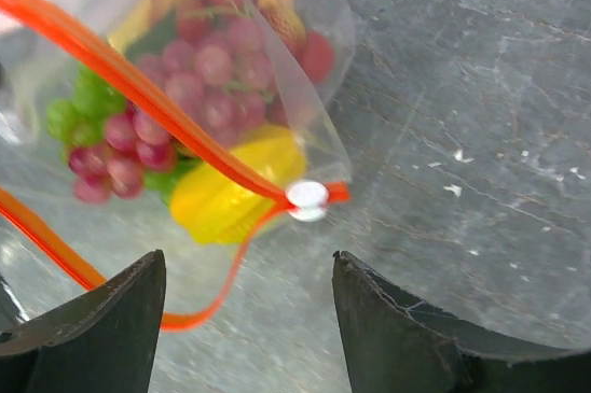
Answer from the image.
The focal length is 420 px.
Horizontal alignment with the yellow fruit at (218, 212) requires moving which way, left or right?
Left
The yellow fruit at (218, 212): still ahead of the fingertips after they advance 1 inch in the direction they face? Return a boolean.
True
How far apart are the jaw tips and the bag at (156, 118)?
2.2 inches
